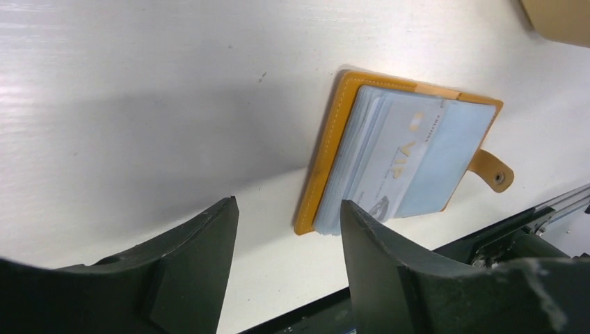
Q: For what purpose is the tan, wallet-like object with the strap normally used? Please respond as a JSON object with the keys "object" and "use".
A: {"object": "wallet", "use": "carrying cards and money"}
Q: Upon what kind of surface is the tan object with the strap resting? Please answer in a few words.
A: A smooth, pale grey surface
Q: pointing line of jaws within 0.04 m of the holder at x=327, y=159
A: yes
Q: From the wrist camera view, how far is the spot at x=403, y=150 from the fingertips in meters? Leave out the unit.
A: 0.085
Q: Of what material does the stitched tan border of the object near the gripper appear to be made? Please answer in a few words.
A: Leather or imitation leather
